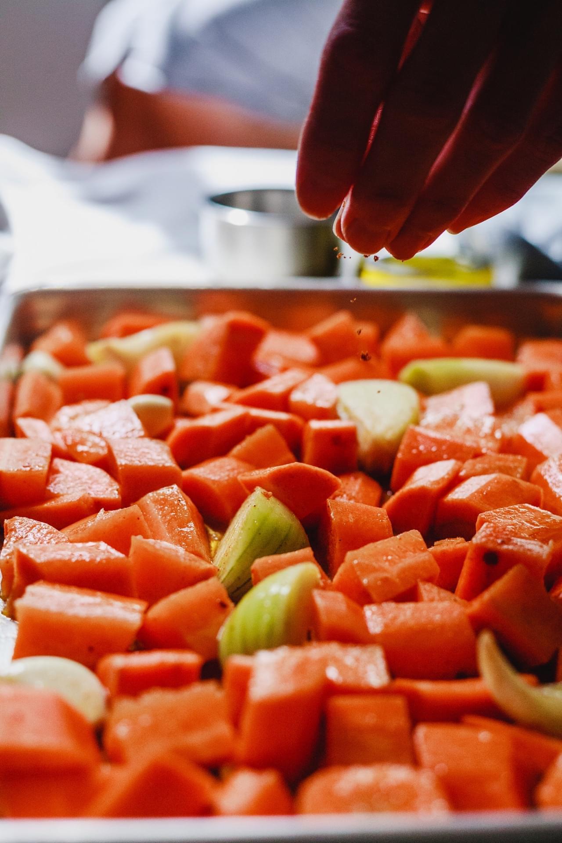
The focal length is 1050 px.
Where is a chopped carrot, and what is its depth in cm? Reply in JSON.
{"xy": [371, 790], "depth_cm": 23.1}
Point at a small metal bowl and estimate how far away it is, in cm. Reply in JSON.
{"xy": [264, 237], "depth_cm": 44.4}
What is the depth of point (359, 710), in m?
0.25
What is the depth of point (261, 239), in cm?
44.5
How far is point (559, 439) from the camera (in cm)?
34.4
